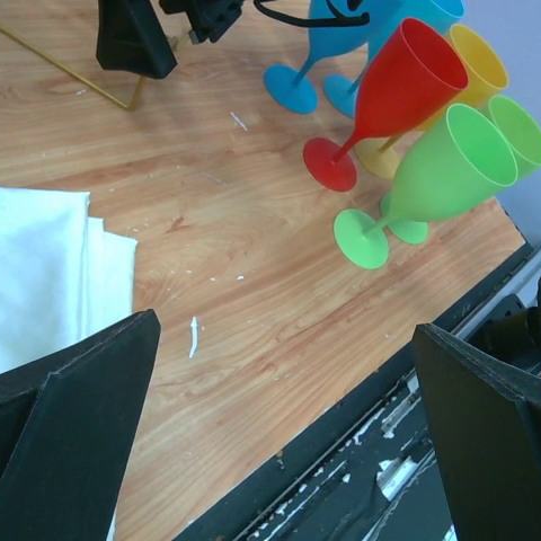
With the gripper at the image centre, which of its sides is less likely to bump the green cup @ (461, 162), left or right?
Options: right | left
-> left
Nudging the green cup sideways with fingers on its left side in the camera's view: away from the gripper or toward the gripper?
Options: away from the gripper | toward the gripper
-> away from the gripper
